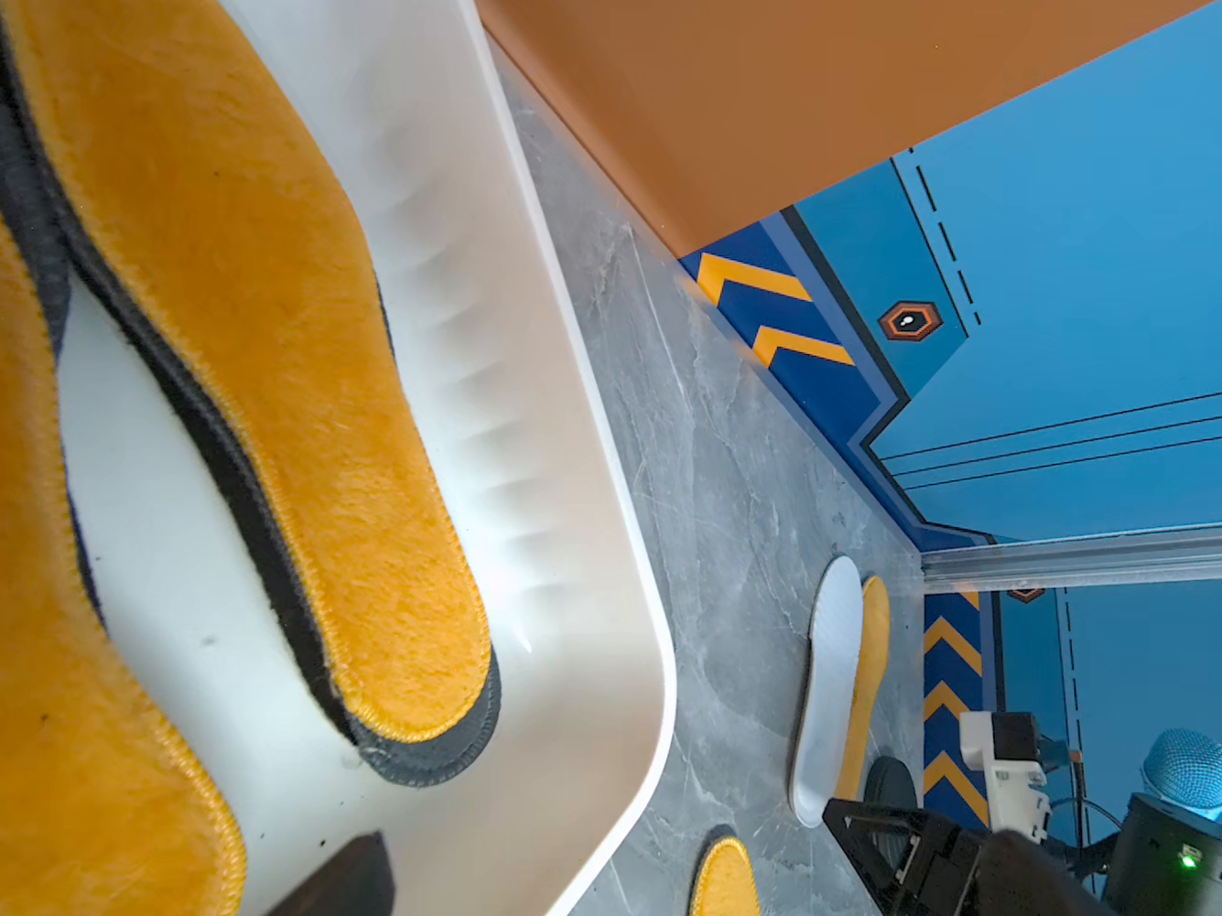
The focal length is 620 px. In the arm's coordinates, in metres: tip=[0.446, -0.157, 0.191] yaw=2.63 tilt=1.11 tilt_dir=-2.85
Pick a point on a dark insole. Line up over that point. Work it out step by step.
Dark insole: pixel (420, 761)
Going straight down, the gripper lands at: (251, 775)
Gap right in the picture ≈ 0.042 m
Gap up in the picture ≈ 0.001 m
Picture right, in the arm's axes = (cos(yaw), sin(yaw)) = (cos(2.63), sin(2.63)) = (-0.872, 0.490)
Picture up, in the arm's axes = (-sin(yaw), cos(yaw)) = (-0.490, -0.872)
Move = gap right * picture right + gap up * picture up = 0.042 * (-0.872, 0.490) + 0.001 * (-0.490, -0.872) = (-0.037, 0.020) m
Goal = tip + move = (0.446, -0.157) + (-0.037, 0.020) = (0.409, -0.137) m
Distance to move = sqrt((-0.037)^2 + 0.020^2) = 0.042 m
Lined up before moving (within 0.02 m)? 0.042 >= 0.02, so no
